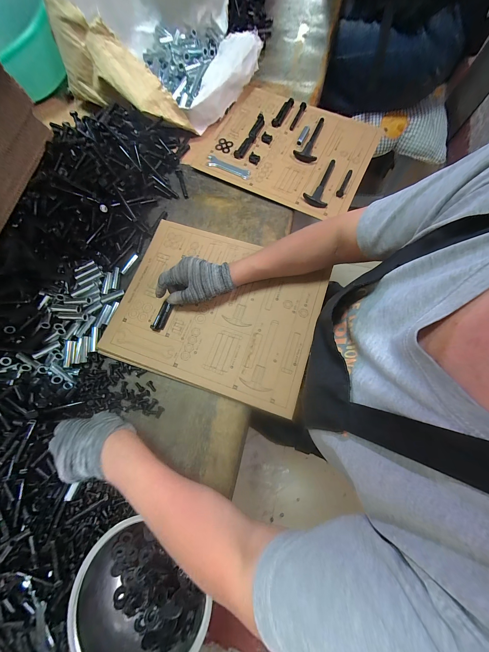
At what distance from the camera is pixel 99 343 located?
412mm

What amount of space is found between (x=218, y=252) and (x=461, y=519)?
0.450m

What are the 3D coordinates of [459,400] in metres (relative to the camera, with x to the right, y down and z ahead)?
(0.139, 0.048, 0.146)

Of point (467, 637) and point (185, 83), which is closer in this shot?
point (467, 637)

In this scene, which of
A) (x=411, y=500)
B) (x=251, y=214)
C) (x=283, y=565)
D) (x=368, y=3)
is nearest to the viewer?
(x=411, y=500)

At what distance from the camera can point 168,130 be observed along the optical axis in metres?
0.497

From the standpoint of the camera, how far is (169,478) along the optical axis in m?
0.276

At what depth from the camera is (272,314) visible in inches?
16.46

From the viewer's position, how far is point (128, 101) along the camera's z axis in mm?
456

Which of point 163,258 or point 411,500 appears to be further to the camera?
point 163,258

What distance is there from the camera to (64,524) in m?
0.328

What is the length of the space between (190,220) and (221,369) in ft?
1.076

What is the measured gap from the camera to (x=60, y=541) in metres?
0.322

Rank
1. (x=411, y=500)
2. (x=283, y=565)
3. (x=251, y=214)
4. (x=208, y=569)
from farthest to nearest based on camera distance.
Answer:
(x=251, y=214) > (x=208, y=569) > (x=283, y=565) > (x=411, y=500)

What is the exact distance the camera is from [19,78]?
0.500 meters

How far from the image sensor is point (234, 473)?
37.0 centimetres

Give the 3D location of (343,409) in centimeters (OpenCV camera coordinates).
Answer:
(10.1, 8.5, 22.9)

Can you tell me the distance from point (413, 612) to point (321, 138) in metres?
0.698

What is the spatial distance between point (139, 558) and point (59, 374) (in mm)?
309

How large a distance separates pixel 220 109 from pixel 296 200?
281 millimetres

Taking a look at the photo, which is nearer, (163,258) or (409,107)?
(163,258)

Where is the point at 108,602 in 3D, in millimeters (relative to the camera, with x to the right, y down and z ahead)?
(-183, 371, 302)

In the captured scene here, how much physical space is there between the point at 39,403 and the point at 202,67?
70.7cm
